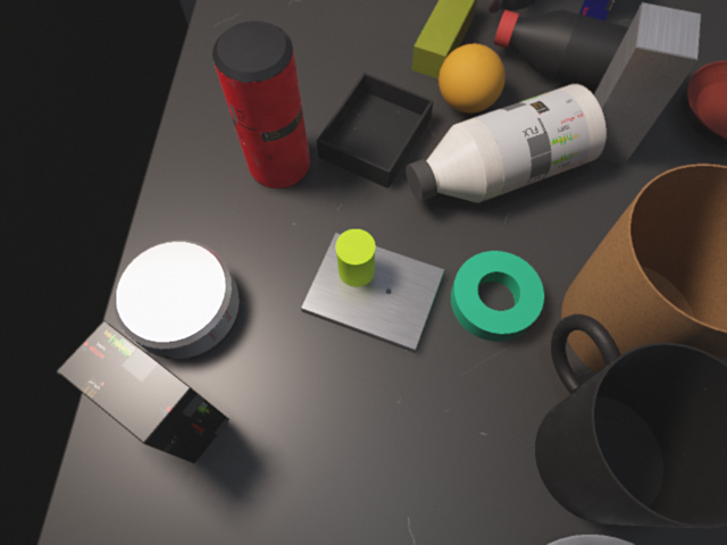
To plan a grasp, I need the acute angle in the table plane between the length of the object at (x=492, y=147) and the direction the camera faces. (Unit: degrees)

68°

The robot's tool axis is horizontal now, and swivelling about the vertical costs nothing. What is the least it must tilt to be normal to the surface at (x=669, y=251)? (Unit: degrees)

2°

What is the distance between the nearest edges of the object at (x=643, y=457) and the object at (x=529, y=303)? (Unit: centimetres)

2.7 cm

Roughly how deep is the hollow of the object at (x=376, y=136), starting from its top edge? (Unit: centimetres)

2.2 cm

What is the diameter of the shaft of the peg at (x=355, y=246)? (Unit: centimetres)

2.8 cm

